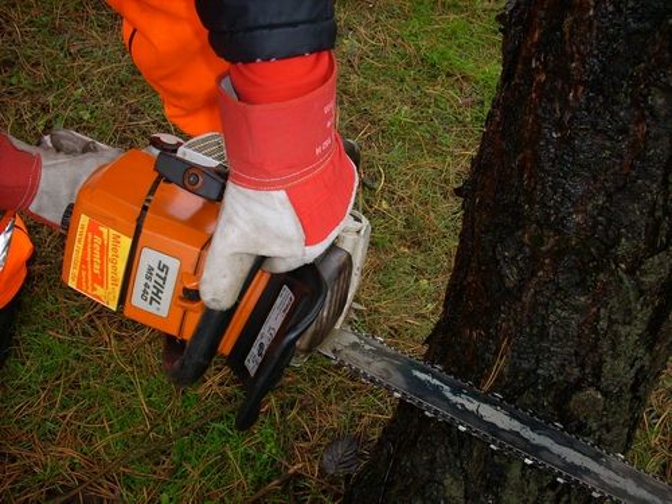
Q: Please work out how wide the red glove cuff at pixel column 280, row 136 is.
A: About 111 mm.
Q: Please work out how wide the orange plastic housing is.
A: About 191 mm.
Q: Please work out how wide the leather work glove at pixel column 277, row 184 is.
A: About 115 mm.
